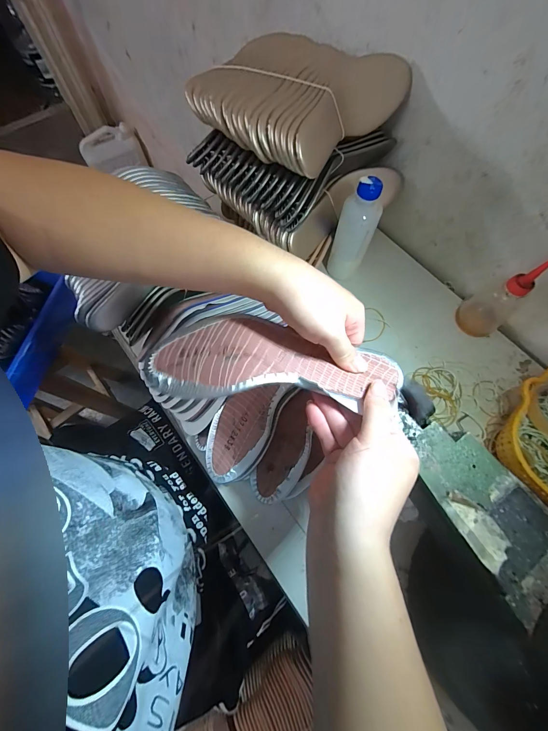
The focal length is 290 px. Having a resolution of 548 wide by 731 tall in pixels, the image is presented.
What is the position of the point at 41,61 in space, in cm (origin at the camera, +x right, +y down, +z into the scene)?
(-109.7, -143.3, 138.6)

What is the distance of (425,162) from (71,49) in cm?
171.4

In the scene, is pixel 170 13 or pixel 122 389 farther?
pixel 122 389

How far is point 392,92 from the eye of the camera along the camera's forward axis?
1.284 ft

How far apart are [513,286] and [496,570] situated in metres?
0.36

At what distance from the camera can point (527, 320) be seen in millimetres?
448

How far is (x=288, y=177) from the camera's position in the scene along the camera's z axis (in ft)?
1.24

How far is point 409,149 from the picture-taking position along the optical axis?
0.45m

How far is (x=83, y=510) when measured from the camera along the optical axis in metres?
0.22

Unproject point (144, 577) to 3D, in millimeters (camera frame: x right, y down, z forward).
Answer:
(-98, 160, 223)

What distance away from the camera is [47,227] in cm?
20.5

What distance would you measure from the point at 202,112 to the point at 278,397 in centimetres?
39.5

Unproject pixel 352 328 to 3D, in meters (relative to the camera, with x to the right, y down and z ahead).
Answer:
(0.072, -0.034, 0.267)

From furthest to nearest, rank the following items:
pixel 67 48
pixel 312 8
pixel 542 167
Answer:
pixel 67 48
pixel 312 8
pixel 542 167

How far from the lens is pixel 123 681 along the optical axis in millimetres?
166

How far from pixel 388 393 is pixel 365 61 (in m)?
0.43

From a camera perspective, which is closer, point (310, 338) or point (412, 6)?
point (310, 338)

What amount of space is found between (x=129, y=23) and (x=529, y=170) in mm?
1310

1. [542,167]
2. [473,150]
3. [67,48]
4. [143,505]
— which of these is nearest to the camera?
[143,505]

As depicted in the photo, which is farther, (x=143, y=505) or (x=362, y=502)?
(x=143, y=505)

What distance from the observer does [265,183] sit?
0.39 m

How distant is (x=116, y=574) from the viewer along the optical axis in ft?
0.70

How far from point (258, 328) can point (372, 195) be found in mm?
272
